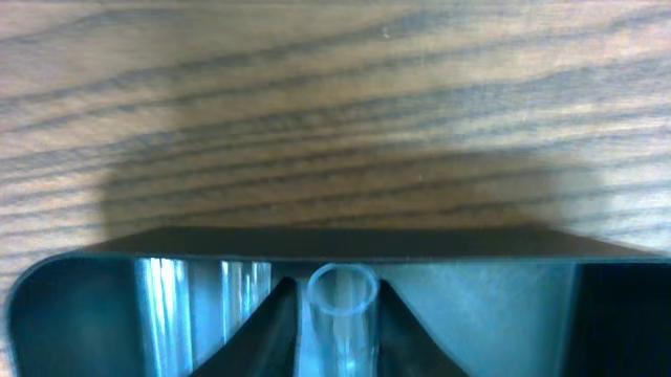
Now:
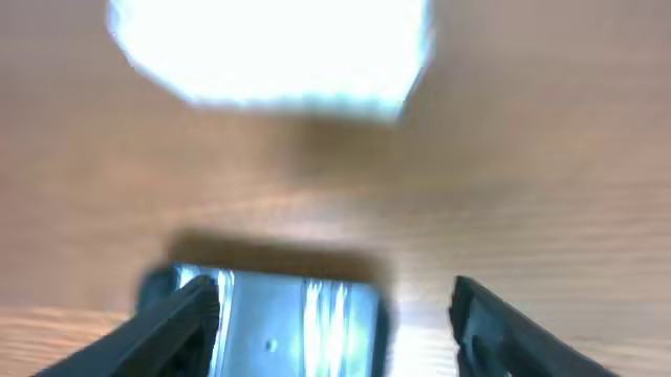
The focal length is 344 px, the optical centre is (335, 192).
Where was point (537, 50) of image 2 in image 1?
out of view
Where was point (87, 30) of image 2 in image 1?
out of view
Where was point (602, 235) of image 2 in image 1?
out of view
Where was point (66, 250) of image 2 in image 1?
out of view
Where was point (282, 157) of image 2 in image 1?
out of view
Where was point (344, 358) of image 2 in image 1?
out of view
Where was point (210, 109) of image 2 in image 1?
out of view
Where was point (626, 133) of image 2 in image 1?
out of view
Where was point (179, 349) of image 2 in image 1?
on the gripper
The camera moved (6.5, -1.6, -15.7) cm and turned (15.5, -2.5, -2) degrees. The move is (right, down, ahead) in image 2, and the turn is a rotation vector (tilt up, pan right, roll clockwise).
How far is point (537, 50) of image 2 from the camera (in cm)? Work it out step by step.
Same point in image 1: out of view, so can't triangulate
Depth ≈ 27.6 cm
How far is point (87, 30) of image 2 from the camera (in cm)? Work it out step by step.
Same point in image 1: out of view, so can't triangulate
Depth ≈ 29.9 cm
